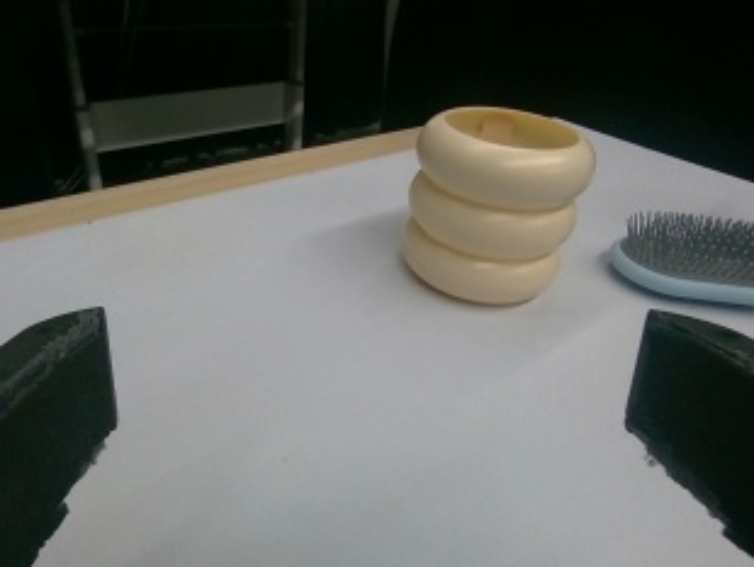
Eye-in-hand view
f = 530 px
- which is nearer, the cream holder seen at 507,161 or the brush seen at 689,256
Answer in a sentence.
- Of the cream holder seen at 507,161 and the brush seen at 689,256, the shallower in depth is the cream holder.
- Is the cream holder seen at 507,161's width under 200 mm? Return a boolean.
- True
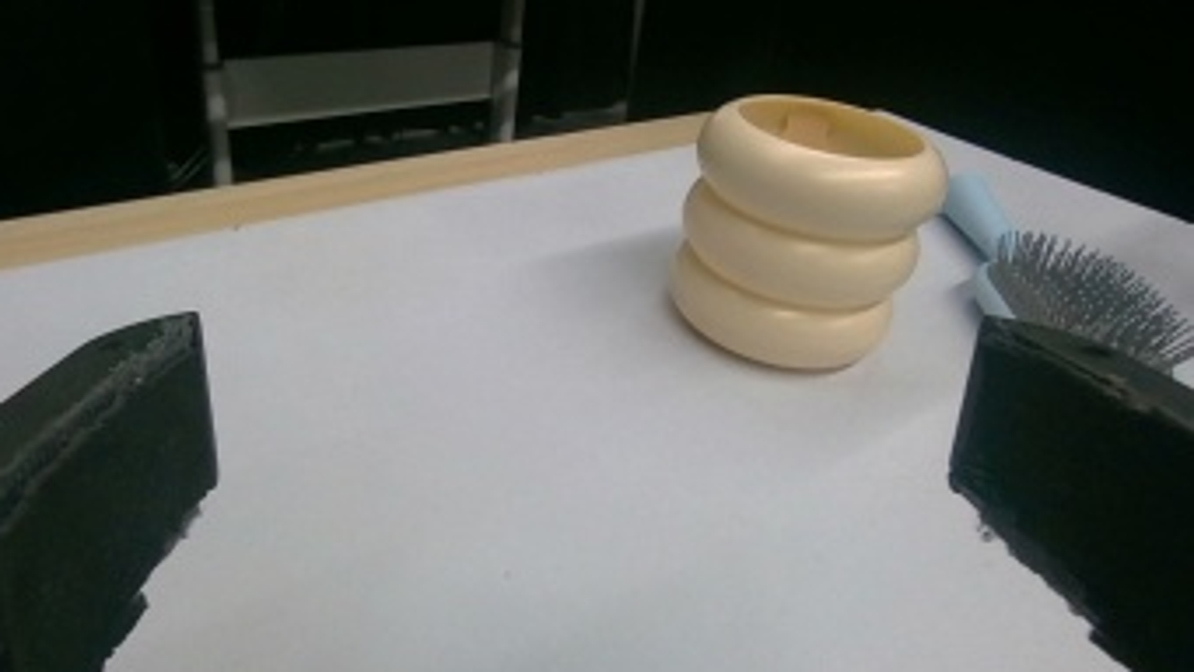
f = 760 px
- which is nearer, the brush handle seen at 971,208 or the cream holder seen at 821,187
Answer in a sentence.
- Of the brush handle seen at 971,208 and the cream holder seen at 821,187, the shallower in depth is the cream holder.
